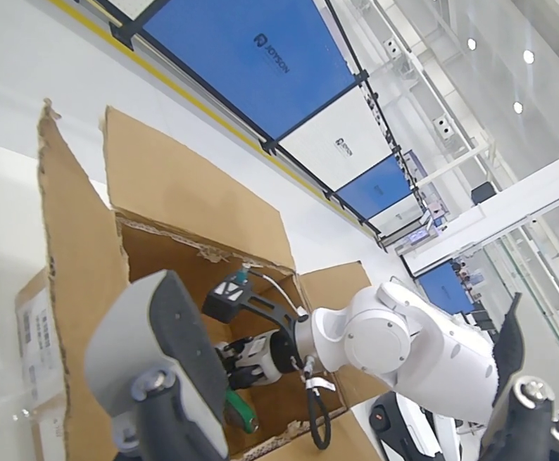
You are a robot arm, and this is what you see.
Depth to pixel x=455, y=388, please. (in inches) 12.8
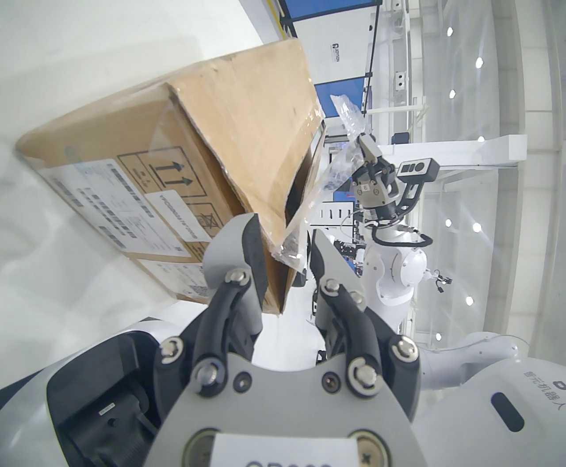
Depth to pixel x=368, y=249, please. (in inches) 16.3
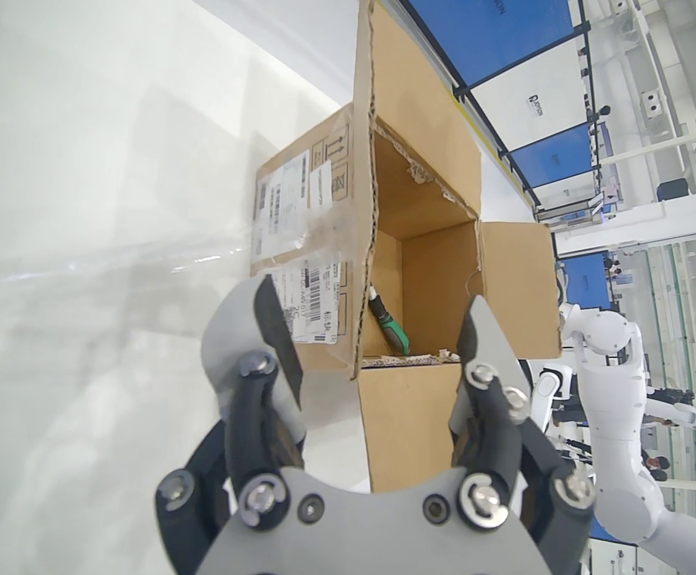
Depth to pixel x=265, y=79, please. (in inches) 15.8
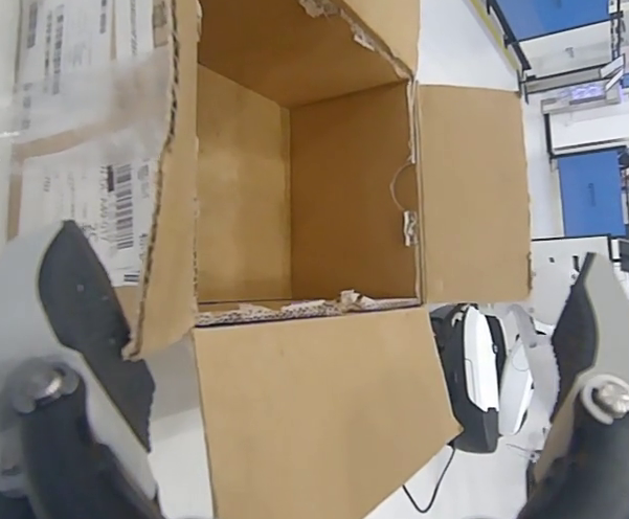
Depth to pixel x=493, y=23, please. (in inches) 163.0
